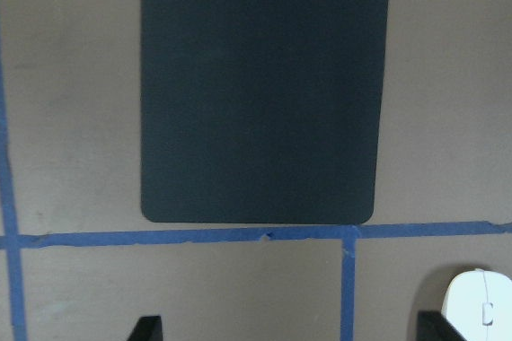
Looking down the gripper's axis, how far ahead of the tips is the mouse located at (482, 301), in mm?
127 mm.
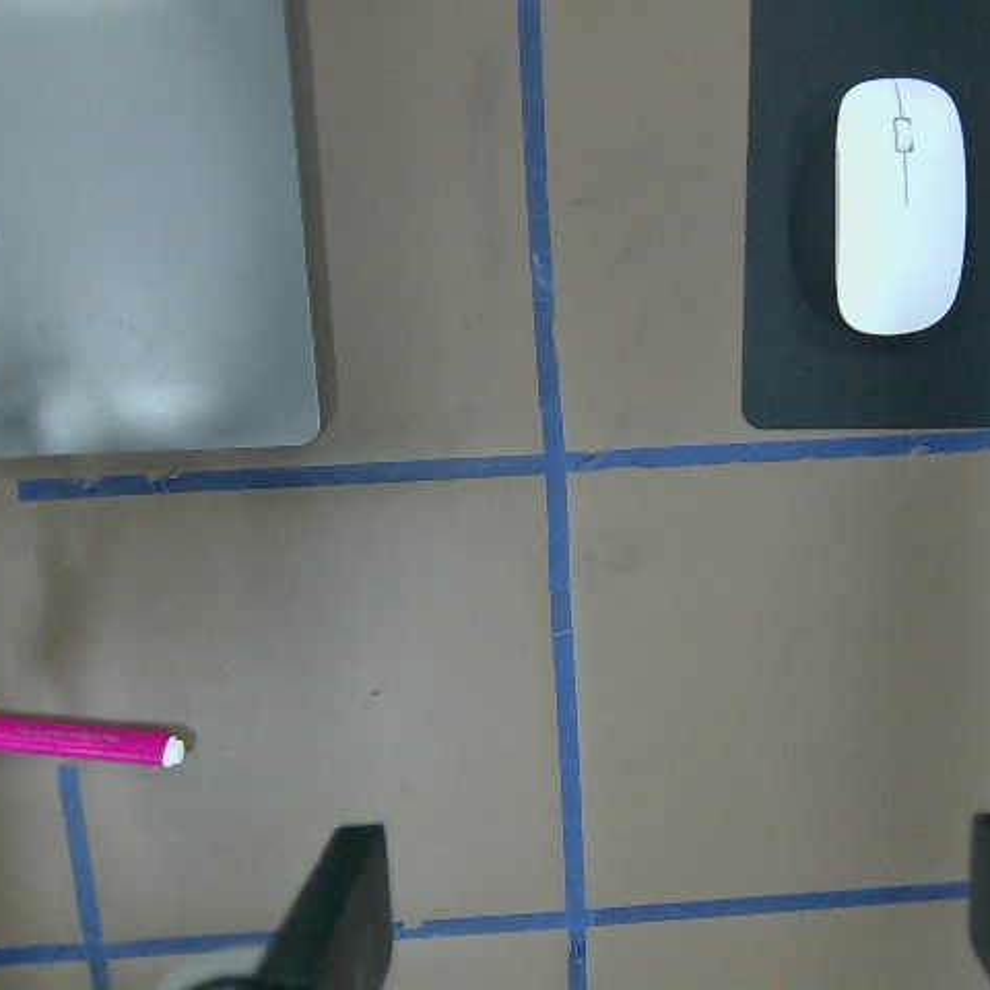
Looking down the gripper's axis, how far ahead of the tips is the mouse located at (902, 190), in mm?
282 mm.
